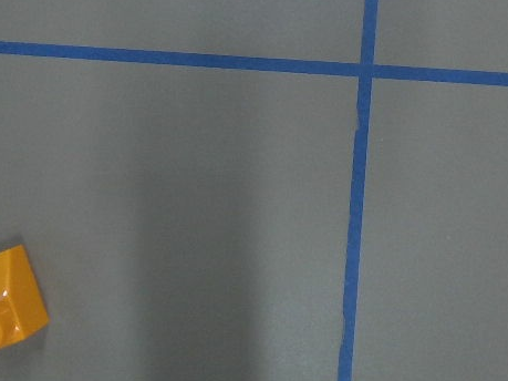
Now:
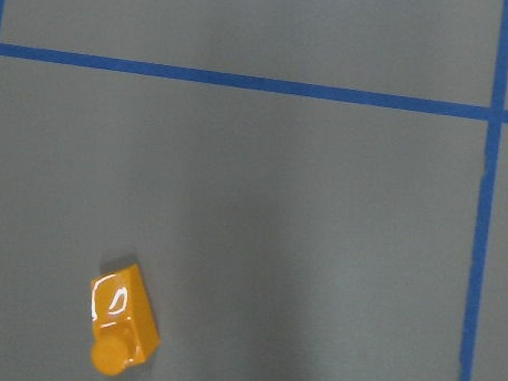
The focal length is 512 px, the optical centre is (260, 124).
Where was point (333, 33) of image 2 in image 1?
[204, 0]
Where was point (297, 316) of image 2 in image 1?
[183, 284]
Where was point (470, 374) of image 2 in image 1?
[356, 328]
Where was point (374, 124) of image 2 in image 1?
[249, 88]
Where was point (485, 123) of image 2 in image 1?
[356, 79]
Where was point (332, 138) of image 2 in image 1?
[208, 105]
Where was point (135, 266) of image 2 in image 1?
[19, 247]
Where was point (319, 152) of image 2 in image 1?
[196, 119]
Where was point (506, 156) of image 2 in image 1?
[378, 111]
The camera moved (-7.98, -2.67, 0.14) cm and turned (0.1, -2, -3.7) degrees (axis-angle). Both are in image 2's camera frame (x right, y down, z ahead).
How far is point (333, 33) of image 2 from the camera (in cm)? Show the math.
In image 1: (204, 0)
Lens distortion: small
Corrected for the turn = (204, 0) rotated by (-0.1, 2, 3.7) degrees = (230, -1)
Disparity in x = 230 − 333 = -103 px
Pixels from centre = 230 − 260 = -30 px
Depth = (focal length × move right − pixels from centre × move ahead) ÷ disparity = (512 × (-7.98) − (-30) × 0.14) ÷ (-103) = (-4085.76 − (-4.2)) ÷ (-103) = -4081.56 ÷ (-103) = 39.6 cm
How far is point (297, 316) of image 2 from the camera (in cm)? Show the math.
In image 1: (183, 284)
Lens distortion: small
Corrected for the turn = (183, 284) rotated by (-0.1, 2, 3.7) degrees = (191, 279)
Disparity in x = 191 − 297 = -106 px
Pixels from centre = 191 − 260 = -69 px
Depth = (focal length × move right − pixels from centre × move ahead) ÷ disparity = (512 × (-7.98) − (-69) × 0.14) ÷ (-106) = (-4085.76 − (-9.66)) ÷ (-106) = -4076.1 ÷ (-106) = 38.5 cm
